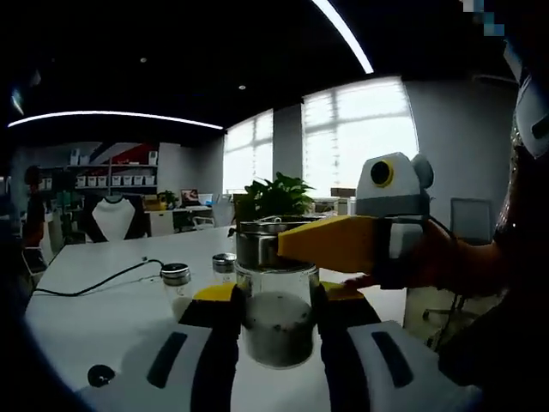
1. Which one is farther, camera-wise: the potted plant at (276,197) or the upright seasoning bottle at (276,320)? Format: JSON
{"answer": "potted plant"}
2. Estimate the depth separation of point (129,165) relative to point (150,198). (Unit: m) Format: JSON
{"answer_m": 1.01}
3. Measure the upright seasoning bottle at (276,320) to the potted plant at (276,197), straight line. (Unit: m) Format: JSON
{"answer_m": 0.89}
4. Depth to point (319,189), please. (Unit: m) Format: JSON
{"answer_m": 2.65}
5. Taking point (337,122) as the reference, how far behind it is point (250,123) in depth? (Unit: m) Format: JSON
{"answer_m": 1.28}
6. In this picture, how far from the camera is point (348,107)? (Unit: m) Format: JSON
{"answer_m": 2.24}
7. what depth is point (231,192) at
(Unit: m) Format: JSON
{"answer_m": 4.16}
